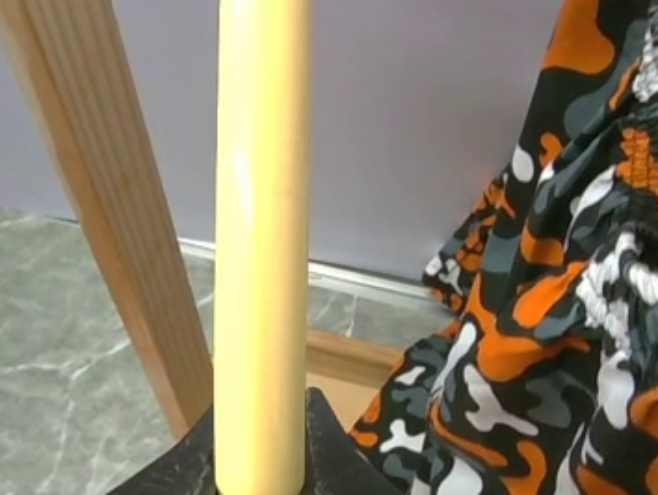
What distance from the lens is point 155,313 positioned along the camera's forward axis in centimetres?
37.1

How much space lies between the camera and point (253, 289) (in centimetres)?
8.8

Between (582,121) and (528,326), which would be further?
(582,121)

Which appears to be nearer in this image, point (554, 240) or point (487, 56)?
point (554, 240)

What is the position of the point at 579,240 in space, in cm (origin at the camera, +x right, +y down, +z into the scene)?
(10.0, -0.2, 29.7)

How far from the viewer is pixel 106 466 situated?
57.9 centimetres

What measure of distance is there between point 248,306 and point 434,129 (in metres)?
0.49

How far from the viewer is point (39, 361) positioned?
25.31 inches

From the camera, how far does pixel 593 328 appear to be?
21.0cm

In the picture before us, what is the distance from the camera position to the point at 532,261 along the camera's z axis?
0.33 m

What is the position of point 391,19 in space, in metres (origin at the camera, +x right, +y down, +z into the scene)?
(0.040, -0.149, 0.495)

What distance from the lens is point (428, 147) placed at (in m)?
0.57

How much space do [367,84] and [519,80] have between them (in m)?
0.11

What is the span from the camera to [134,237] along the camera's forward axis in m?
0.33

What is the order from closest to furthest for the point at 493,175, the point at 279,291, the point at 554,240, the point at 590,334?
the point at 279,291, the point at 590,334, the point at 554,240, the point at 493,175

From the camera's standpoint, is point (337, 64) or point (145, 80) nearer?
point (337, 64)

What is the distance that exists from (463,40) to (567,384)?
1.002 ft

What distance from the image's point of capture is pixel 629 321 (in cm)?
17.9

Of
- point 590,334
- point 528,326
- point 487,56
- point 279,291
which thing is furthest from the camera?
point 487,56

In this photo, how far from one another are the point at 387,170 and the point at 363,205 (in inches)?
1.97

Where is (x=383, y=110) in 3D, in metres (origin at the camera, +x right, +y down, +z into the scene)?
(0.040, -0.101, 0.556)

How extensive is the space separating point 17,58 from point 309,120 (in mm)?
184

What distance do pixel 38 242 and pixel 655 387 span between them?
0.67m
